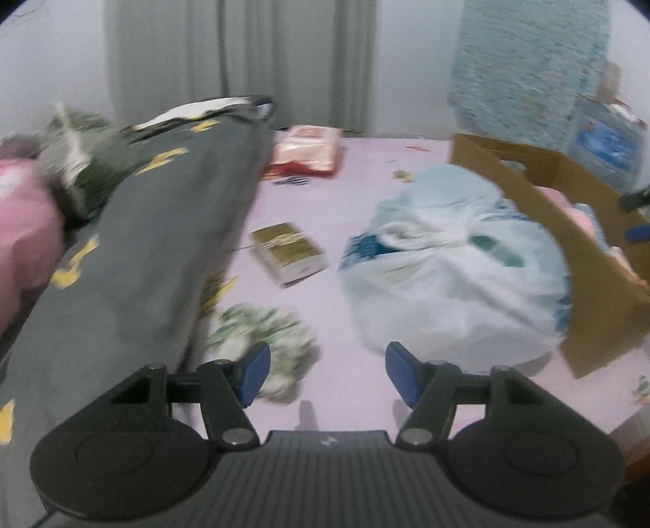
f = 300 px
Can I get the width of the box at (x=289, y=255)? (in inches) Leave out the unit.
2.2
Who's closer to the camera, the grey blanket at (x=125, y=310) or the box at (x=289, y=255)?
grey blanket
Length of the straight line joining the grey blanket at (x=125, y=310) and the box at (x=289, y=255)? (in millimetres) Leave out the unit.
166
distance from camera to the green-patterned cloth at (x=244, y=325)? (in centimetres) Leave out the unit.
21.6
